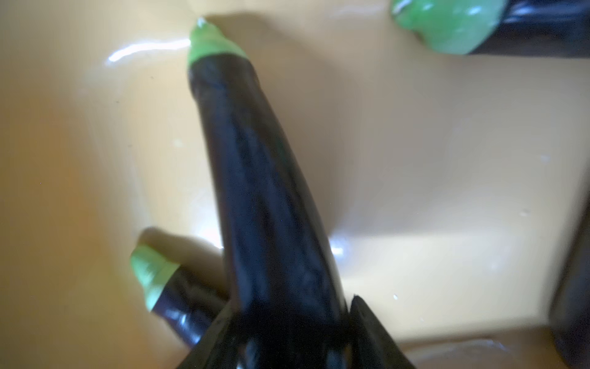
the bright green cap located at (x=154, y=269) horizontal side vs hand: Left.
the bright green cap located at (x=154, y=269) offset from the gripper tips along pointing direction: 21 mm.
